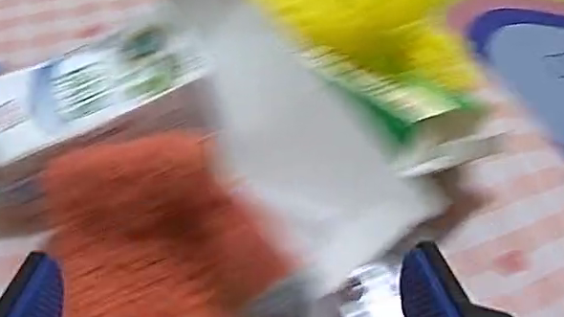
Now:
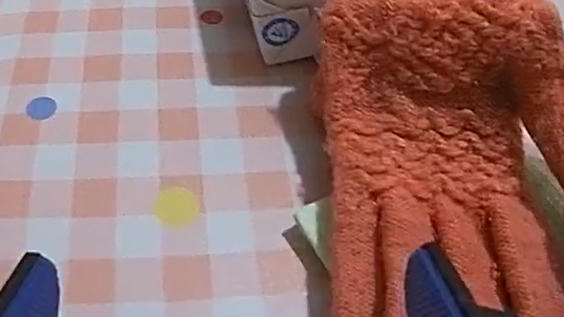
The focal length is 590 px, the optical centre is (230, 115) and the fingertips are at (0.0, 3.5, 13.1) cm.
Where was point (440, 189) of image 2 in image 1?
[140, 311]
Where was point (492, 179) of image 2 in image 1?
[183, 298]
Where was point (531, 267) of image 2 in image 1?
out of view
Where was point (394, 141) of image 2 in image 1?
[105, 275]
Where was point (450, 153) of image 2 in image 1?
[149, 279]
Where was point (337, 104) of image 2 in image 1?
[61, 252]
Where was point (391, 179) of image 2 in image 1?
[102, 308]
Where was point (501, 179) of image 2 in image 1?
[190, 297]
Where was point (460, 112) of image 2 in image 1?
[156, 244]
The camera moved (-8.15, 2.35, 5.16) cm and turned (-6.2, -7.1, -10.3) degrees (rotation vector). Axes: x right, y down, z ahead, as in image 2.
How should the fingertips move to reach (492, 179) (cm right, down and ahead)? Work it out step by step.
Same point in image 1: (183, 298)
Lens distortion: too large to triangulate
Estimated depth: about 16.9 cm
Right of the camera: about 8.1 cm
Down from the camera: about 2.0 cm
Offset = (right, down, depth) - fingertips = (8.1, 2.0, 16.9) - (0.0, 3.5, 13.1) = (8.1, -1.5, 3.8) cm
Between the fingers? no
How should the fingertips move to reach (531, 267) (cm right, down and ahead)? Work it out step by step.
Same point in image 1: out of view, so can't triangulate
Estimated depth: about 15.1 cm
Right of the camera: about 8.7 cm
Down from the camera: about 4.4 cm
Offset = (right, down, depth) - fingertips = (8.7, 4.4, 15.1) - (0.0, 3.5, 13.1) = (8.7, 0.9, 2.0) cm
Between the fingers? no
